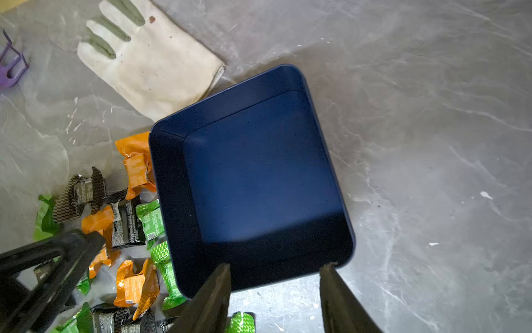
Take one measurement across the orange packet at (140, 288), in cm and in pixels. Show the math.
Actual span ~ 6.2 cm
Edge pixels: (116, 286), (159, 291)
Span in pixels = sqrt((159 - 116)**2 + (291 - 286)**2) = 43 px
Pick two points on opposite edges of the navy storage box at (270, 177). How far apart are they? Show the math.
Actual span ~ 20.5 cm
Edge pixels: (161, 211), (329, 159)
Span in pixels = sqrt((329 - 161)**2 + (211 - 159)**2) = 176 px
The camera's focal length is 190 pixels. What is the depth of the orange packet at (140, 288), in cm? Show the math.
Distance = focal length * actual span / span in pixels = 190 * 6.2 / 43 = 27.4 cm
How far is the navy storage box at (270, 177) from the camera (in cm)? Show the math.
Distance = focal length * actual span / span in pixels = 190 * 20.5 / 176 = 22.1 cm
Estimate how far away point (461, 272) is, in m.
0.191
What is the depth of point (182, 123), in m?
0.241
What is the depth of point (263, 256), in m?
0.233
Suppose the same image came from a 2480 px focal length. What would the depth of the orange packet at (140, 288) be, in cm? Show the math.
Distance = focal length * actual span / span in pixels = 2480 * 6.2 / 43 = 357.6 cm
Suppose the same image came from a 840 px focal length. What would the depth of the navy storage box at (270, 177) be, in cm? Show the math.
Distance = focal length * actual span / span in pixels = 840 * 20.5 / 176 = 97.8 cm
